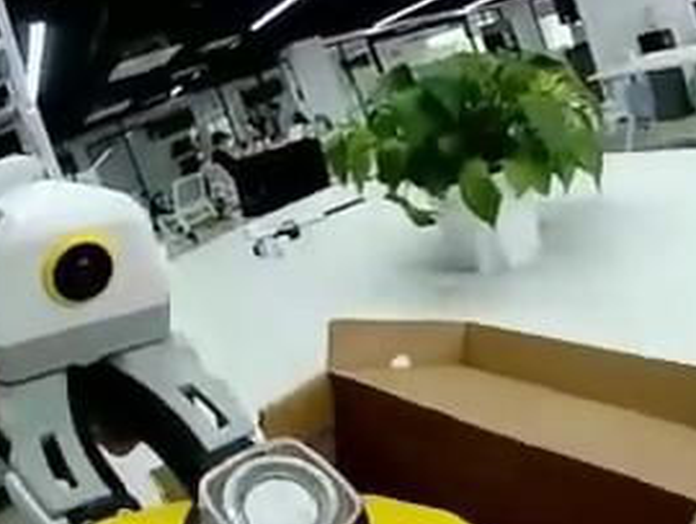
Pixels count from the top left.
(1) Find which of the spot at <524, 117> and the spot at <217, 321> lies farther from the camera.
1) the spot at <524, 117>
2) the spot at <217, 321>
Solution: 2
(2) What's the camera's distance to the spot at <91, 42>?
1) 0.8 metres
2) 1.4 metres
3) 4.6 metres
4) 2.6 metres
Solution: 3
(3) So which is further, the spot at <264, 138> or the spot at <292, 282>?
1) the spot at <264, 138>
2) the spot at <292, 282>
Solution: 1
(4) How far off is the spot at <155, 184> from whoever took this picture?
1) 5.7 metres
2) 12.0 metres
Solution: 1
